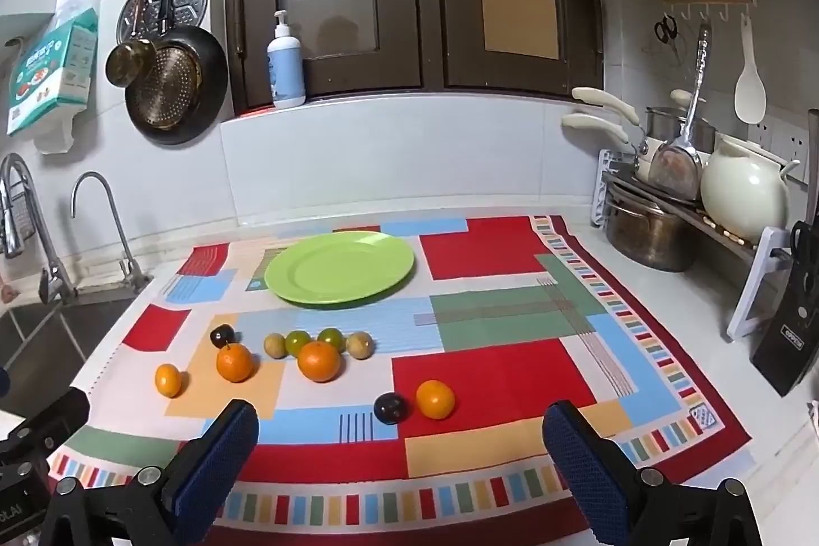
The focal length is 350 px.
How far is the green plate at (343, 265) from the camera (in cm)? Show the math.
True size ~ 21.9 cm
Opposite edges: (264, 278), (414, 257)
Size in the image = sqrt((414 - 264)**2 + (278 - 257)**2) = 151 px
Depth = focal length * true size / size in the image = 350 * 21.9 / 151 = 50.8 cm
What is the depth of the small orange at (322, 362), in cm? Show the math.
True size ~ 4.0 cm
Opposite edges: (300, 351), (338, 371)
Size in the image = sqrt((338 - 300)**2 + (371 - 351)**2) = 43 px
Depth = focal length * true size / size in the image = 350 * 4.0 / 43 = 32.6 cm
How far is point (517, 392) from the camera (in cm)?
30.2
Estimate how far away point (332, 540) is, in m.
0.192
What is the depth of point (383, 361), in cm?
34.9
